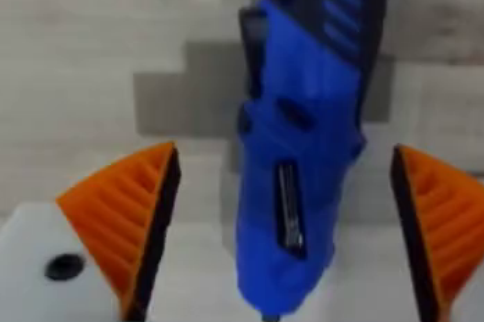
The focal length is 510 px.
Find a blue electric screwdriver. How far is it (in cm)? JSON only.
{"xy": [314, 22], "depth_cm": 18.2}
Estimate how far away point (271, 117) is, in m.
0.199
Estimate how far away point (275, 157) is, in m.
0.205
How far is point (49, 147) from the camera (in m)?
0.247
